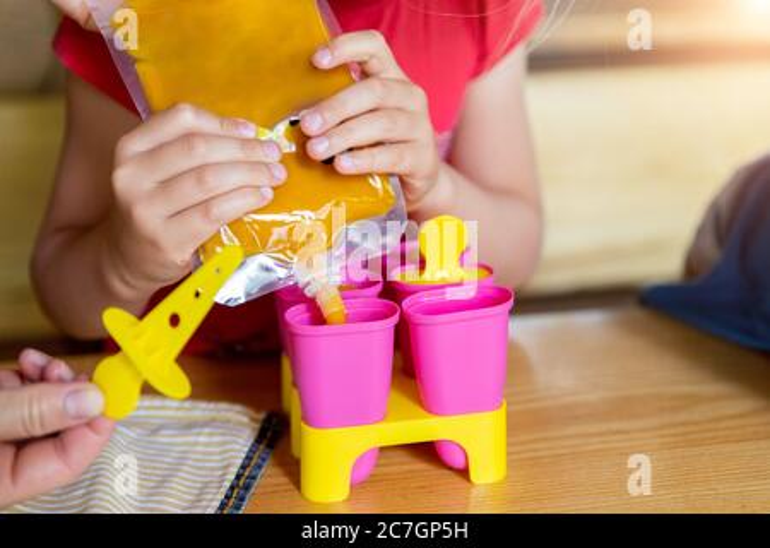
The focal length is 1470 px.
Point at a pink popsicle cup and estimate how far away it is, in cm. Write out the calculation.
Location: (459, 351)
Opposite edges: (456, 466), (461, 286)
Size in the image = sqrt((461 - 456)**2 + (466 - 286)**2) = 180 px
True size ~ 9.6 cm
Depth = focal length * true size / size in the image = 1470 * 9.6 / 180 = 78.4 cm
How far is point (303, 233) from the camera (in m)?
0.769
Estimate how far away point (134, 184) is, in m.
0.760
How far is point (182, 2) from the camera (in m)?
0.774
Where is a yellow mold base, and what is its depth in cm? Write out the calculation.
Location: (392, 430)
Opposite edges: (291, 442), (505, 434)
Size in the image = sqrt((505 - 291)**2 + (442 - 434)**2) = 214 px
True size ~ 11.6 cm
Depth = focal length * true size / size in the image = 1470 * 11.6 / 214 = 79.7 cm
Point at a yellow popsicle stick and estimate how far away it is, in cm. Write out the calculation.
Location: (159, 338)
Opposite edges: (105, 413), (235, 247)
Size in the image = sqrt((235 - 105)**2 + (413 - 247)**2) = 211 px
True size ~ 10.1 cm
Depth = focal length * true size / size in the image = 1470 * 10.1 / 211 = 70.4 cm
